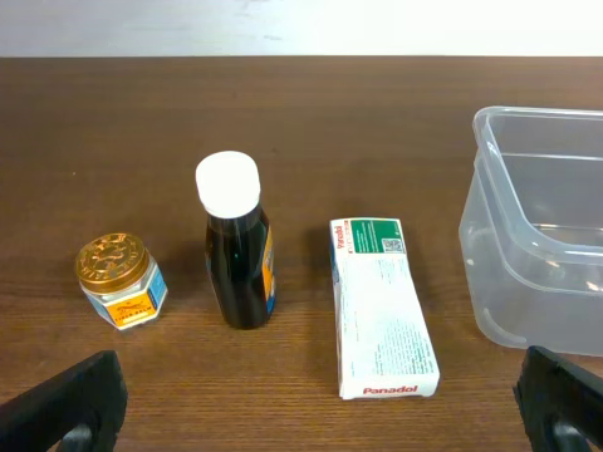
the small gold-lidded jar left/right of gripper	Left
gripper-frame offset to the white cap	Left by 5 cm; up by 1 cm; forward by 12 cm
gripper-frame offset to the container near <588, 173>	Right by 19 cm; down by 2 cm; forward by 21 cm
